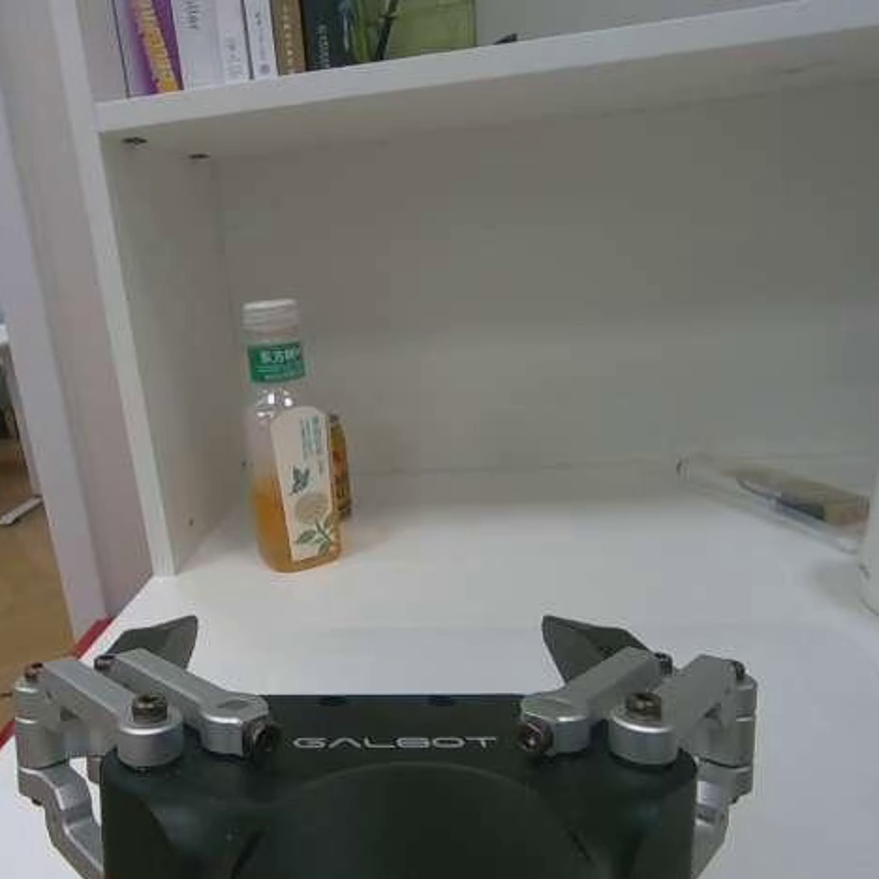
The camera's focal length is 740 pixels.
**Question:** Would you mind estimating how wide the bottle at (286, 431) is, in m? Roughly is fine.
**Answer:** Just about 0.06 meters.

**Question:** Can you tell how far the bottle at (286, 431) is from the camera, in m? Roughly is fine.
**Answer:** It's 0.54 meters away.

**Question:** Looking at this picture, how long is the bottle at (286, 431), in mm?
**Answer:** It's about 204 millimeters long.

